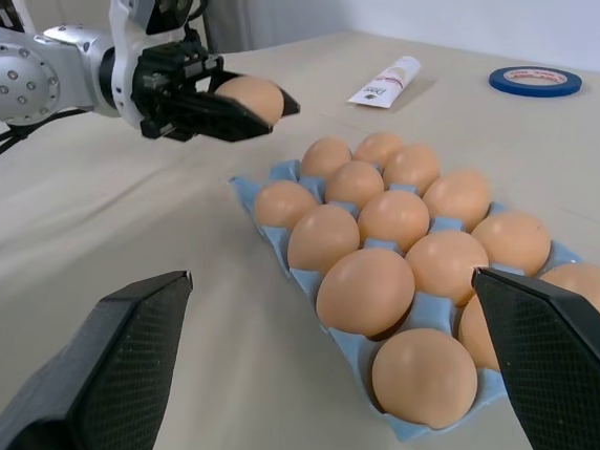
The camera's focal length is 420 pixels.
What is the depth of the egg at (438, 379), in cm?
16.2
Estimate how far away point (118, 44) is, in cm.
28.0
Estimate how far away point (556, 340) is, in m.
0.070
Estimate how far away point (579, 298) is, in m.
0.075
